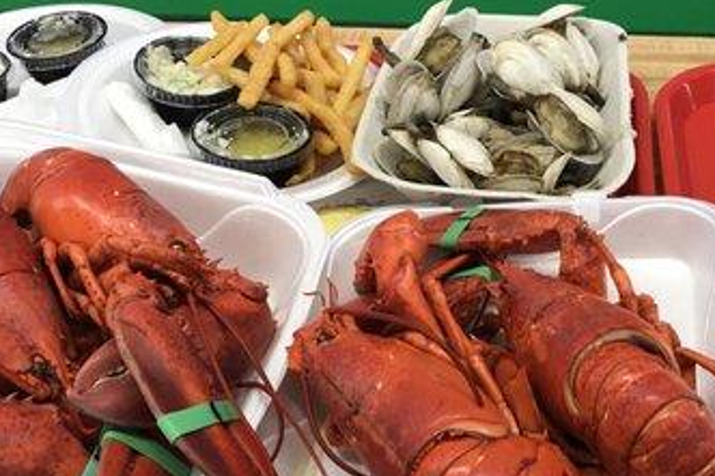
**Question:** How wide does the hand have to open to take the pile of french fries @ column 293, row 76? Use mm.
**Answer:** about 108 mm

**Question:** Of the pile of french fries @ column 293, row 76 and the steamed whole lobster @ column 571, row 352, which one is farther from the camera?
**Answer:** the pile of french fries

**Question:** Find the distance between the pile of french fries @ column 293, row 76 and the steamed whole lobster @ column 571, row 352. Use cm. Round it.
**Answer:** about 30 cm

